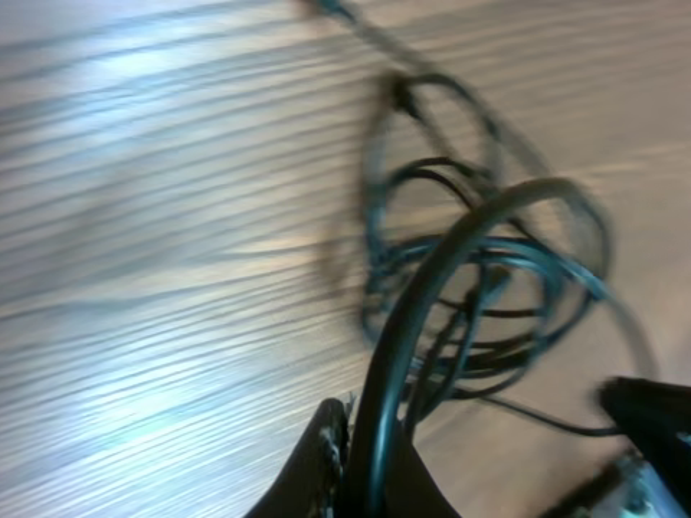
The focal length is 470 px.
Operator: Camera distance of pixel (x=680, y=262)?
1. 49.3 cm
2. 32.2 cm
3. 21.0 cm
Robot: 1
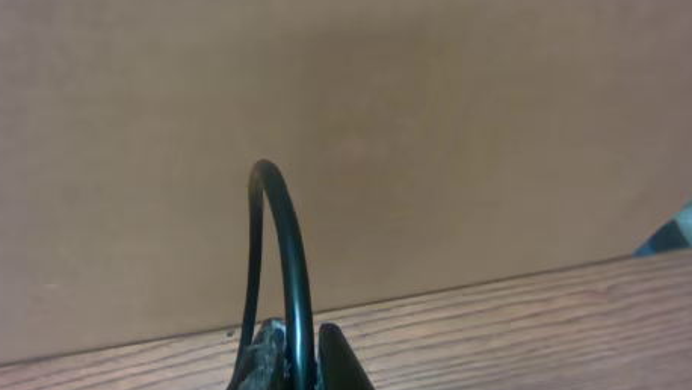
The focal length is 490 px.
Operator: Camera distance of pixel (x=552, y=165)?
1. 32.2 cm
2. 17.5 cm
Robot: 1
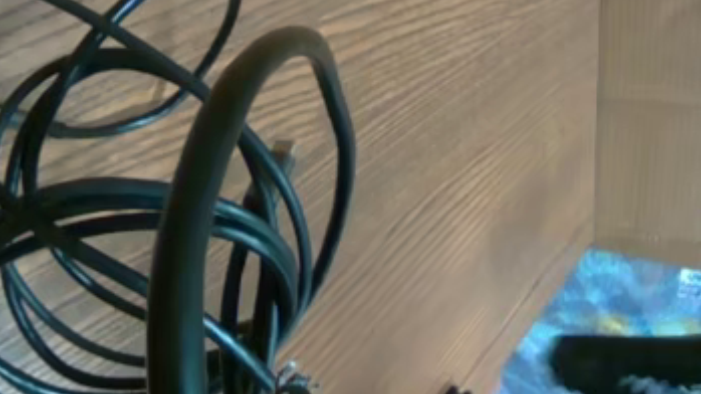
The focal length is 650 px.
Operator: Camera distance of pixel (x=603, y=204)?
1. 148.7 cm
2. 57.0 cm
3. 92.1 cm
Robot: 3
